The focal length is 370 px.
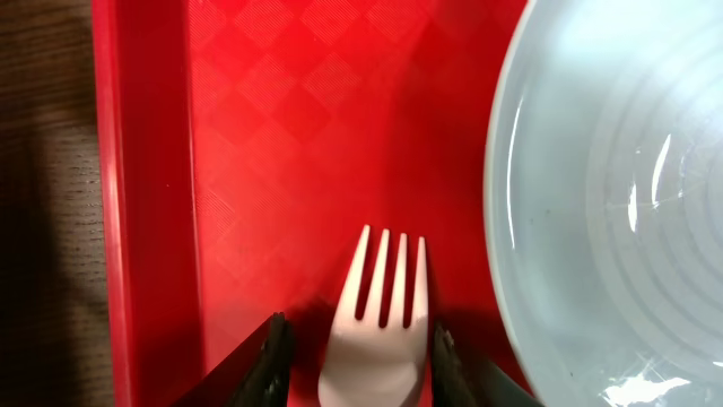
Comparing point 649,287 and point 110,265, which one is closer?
point 110,265

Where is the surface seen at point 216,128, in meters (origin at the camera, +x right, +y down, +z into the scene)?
(-0.040, -0.021, 0.099)

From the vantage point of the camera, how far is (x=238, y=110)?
0.326 ft

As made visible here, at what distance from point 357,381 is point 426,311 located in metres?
0.025

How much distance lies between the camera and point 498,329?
0.104 m

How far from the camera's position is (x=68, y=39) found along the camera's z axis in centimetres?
9.9

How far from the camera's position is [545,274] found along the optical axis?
10.0 centimetres

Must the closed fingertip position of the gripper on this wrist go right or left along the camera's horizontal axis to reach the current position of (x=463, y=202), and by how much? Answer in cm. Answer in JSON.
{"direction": "right", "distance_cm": 2.9}

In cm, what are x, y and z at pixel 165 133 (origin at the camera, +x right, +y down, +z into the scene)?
(-5.0, -1.8, 9.3)

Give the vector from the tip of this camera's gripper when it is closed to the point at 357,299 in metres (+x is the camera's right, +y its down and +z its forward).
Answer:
(0.000, -0.008, 0.004)

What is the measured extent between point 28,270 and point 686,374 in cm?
18.6

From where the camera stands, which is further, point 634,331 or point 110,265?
point 634,331

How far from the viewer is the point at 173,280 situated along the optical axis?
94 millimetres

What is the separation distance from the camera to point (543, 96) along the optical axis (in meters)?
0.097

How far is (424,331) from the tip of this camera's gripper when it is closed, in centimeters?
1.7

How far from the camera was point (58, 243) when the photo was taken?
99mm

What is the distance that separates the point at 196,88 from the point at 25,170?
51mm

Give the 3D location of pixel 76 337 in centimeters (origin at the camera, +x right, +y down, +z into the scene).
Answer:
(-7.9, 3.7, 10.0)

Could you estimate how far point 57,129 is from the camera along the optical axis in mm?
99

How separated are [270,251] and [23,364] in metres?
0.074

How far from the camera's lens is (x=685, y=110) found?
0.336 feet

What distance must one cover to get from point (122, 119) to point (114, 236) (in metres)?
0.027
